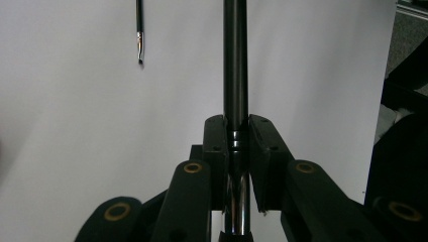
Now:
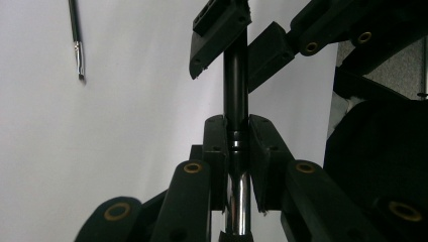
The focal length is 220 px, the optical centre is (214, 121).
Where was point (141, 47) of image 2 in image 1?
[194, 38]
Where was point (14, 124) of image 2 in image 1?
[84, 99]
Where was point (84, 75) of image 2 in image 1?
[143, 60]
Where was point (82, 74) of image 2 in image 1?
[141, 59]
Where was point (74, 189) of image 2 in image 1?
[127, 159]
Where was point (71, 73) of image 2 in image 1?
[132, 58]
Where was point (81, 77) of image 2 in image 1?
[140, 61]
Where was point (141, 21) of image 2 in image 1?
[196, 15]
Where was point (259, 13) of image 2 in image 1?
[309, 10]
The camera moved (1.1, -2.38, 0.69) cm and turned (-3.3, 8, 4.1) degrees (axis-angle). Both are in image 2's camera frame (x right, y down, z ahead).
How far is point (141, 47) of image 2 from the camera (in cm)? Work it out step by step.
In image 1: (194, 38)
Lens distortion: small
Without the rotation = (194, 38) rotated by (3.3, -8, -4.1) degrees = (155, 24)
Disparity in y = 24 - 47 = -23 px
Pixels from centre = 24 - 121 = -97 px
Depth = (focal length × move down - pixels from centre × move ahead) / disparity = (220 × (-2.38) - (-97) × 0.69) / (-23) = (-523.6 - (-66.93)) / (-23) = -456.67 / (-23) = 19.9 cm
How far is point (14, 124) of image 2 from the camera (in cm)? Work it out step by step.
In image 1: (84, 99)
Lens distortion: small
Without the rotation = (84, 99) rotated by (3.3, -8, -4.1) degrees = (36, 95)
Disparity in y = 95 - 124 = -29 px
Pixels from centre = 95 - 121 = -26 px
Depth = (focal length × move down - pixels from centre × move ahead) / disparity = (220 × (-2.38) - (-26) × 0.69) / (-29) = (-523.6 - (-17.94)) / (-29) = -505.66 / (-29) = 17.4 cm
